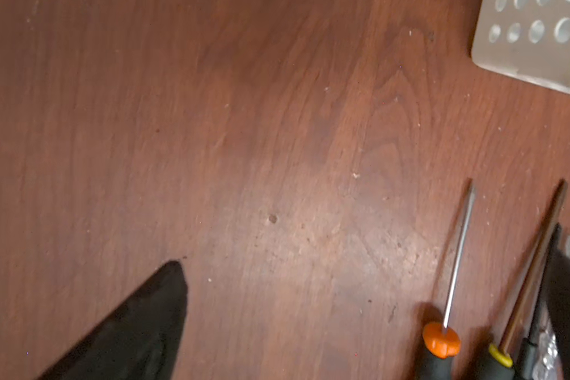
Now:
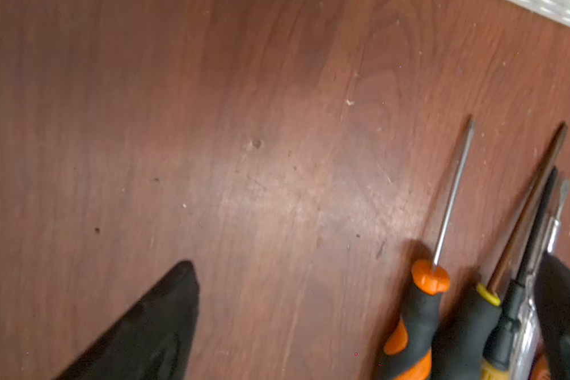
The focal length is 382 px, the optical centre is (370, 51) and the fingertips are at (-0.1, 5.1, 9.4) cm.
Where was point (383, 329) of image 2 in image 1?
out of view
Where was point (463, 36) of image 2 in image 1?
[458, 106]
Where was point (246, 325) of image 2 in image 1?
out of view
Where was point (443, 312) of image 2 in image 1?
[457, 374]
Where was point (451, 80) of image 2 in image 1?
[450, 147]
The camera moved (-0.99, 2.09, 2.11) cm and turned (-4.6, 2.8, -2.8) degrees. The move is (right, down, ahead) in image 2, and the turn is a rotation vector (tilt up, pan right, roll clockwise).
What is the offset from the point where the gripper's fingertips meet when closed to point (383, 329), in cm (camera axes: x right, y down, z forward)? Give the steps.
In image 1: out of view, so can't triangulate
Estimated depth ~ 20.3 cm
Right of the camera ~ 0.7 cm
Down from the camera ~ 13.8 cm
From the fingertips = (right, down, depth) - fingertips = (0.7, 13.8, 20.3) - (-0.1, 5.1, 9.4) = (0.8, 8.7, 10.9) cm
Is that point where the fingertips would close? no
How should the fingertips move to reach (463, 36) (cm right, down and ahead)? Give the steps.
In image 1: (458, 106)
Lens distortion: small, but non-square pixels can throw off triangulation
Estimated depth ~ 19.5 cm
Right of the camera = (x - centre x) * depth / focal length = (463 - 370) * 19.5 / 382 = 4.7 cm
Down from the camera = (y - centre y) * depth / focal length = (36 - 51) * 19.5 / 382 = -0.8 cm
From the fingertips = (right, down, depth) - fingertips = (4.7, -0.8, 19.5) - (-0.1, 5.1, 9.4) = (4.8, -5.9, 10.1) cm
Is that point where the fingertips would close? no
